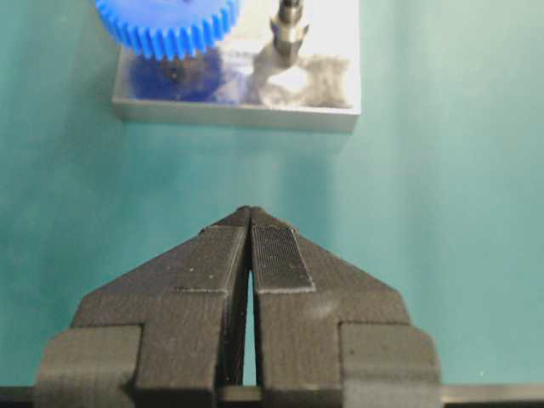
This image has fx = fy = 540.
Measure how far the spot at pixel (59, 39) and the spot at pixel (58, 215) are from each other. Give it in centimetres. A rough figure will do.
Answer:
Around 13 centimetres.
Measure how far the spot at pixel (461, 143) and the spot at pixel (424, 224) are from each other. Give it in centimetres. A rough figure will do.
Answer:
Around 6 centimetres.
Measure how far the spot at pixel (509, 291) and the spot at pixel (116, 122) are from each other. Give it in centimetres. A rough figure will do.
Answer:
Around 26 centimetres.
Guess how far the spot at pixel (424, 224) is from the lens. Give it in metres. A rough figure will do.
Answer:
It's 0.32 metres away.
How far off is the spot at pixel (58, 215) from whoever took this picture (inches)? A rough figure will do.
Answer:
13 inches or so.
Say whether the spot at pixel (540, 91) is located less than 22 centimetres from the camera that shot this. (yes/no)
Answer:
No.
